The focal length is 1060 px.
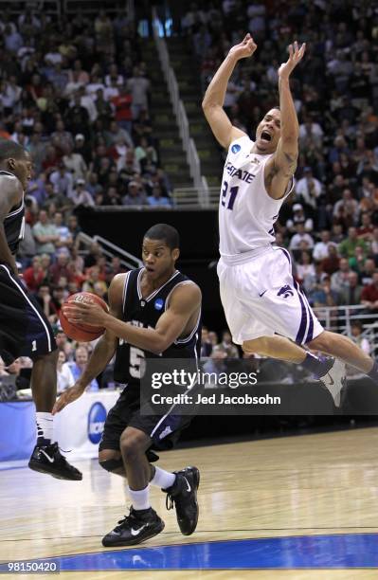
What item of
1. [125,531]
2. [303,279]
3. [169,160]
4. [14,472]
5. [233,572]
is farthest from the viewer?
[169,160]

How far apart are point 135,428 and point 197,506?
79cm

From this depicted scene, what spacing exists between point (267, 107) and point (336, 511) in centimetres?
1495

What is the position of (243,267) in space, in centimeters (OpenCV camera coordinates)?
(36, -15, 712)

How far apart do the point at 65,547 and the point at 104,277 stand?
975 centimetres

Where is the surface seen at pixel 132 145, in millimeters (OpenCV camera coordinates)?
(-1103, -2803, 20609)

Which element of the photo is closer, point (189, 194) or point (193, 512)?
point (193, 512)

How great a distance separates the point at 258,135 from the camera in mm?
7211

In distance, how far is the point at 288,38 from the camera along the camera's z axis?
23312 millimetres

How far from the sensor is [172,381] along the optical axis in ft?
26.8

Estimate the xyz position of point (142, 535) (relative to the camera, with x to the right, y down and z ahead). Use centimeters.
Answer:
(-30, 157, 677)

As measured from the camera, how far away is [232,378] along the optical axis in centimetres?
1535

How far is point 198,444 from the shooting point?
50.0 feet

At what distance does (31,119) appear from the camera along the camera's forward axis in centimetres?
1962

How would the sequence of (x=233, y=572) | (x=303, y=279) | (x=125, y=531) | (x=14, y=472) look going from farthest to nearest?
1. (x=303, y=279)
2. (x=14, y=472)
3. (x=125, y=531)
4. (x=233, y=572)

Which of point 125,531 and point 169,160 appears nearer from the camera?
point 125,531

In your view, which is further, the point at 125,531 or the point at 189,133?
the point at 189,133

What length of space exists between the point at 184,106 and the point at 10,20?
4260 mm

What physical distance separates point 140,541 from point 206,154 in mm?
16259

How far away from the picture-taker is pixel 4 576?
572 cm

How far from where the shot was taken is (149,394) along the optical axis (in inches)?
279

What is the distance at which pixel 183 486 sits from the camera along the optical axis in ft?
23.0

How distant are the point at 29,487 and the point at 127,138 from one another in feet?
35.2
